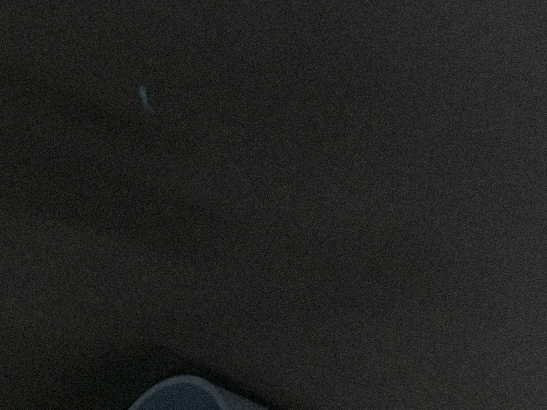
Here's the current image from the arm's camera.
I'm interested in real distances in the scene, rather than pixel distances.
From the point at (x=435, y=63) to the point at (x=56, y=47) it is 11 cm.
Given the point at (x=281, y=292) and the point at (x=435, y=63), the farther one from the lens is the point at (x=281, y=292).
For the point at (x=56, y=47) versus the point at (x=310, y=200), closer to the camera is the point at (x=56, y=47).
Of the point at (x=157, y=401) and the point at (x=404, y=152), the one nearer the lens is the point at (x=404, y=152).
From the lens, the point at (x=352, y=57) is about 17 cm away.
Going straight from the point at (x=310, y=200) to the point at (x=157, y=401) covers 10 cm.
